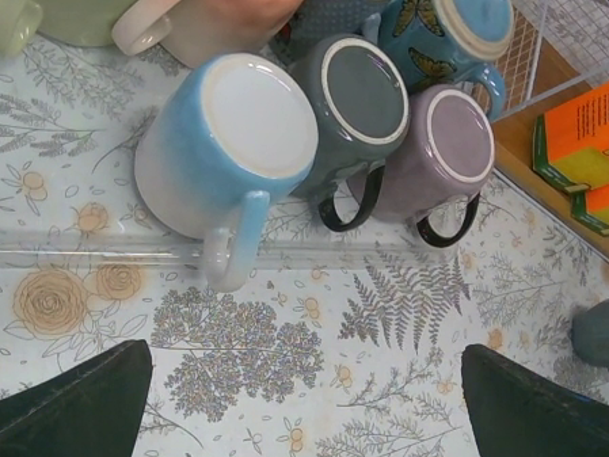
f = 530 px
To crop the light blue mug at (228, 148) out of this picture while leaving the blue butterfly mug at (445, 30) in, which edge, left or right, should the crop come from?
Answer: left
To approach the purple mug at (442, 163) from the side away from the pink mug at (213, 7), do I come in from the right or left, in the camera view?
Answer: right
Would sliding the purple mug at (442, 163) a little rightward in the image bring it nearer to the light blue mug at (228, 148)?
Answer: no
